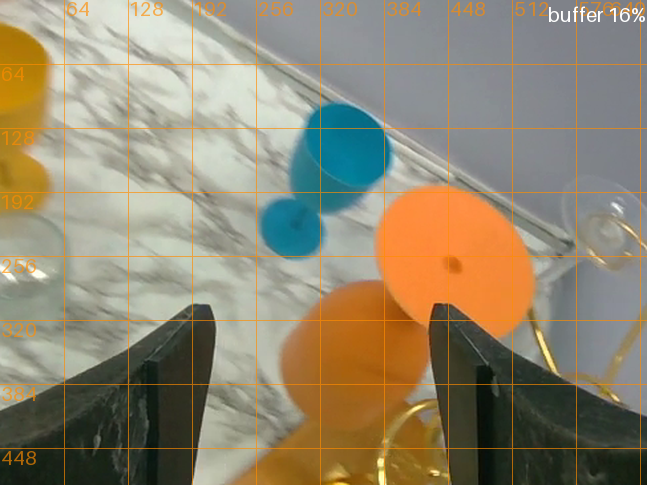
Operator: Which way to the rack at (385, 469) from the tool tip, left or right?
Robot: Hmm, right.
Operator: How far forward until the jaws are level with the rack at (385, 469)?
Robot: The rack at (385, 469) is 10.0 centimetres ahead.
